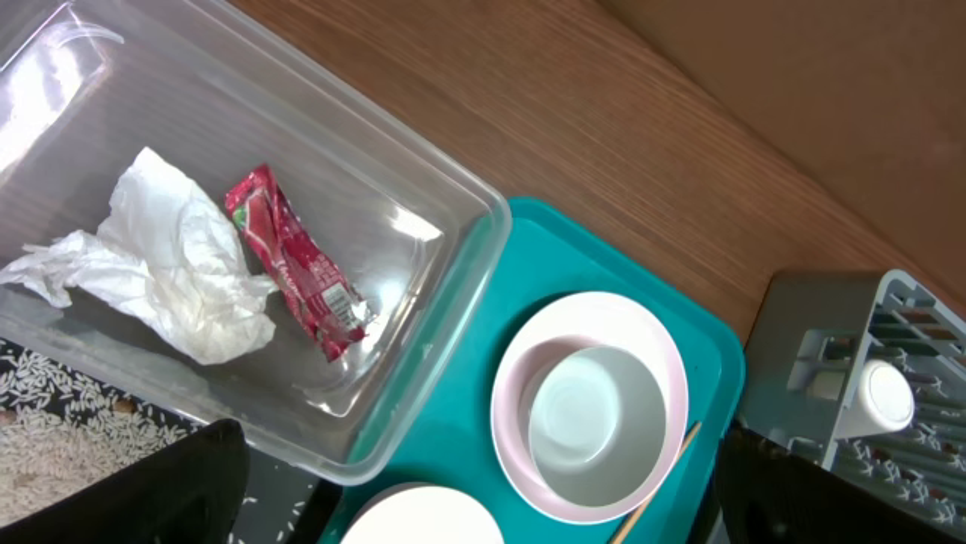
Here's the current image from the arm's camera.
Identify whether the red wrapper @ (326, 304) is left or right of the gripper in the image. Use a full sentence.
For alignment with the red wrapper, the direction of travel is left.
What is the depth value of the white napkin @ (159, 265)? Use a full sentence.
From the lens, the white napkin is about 28.4 cm away.
Is the target, the white napkin, left or right of where the fingers are? Use a full sentence.
To bring the tool in line with the white napkin, nudge it left.
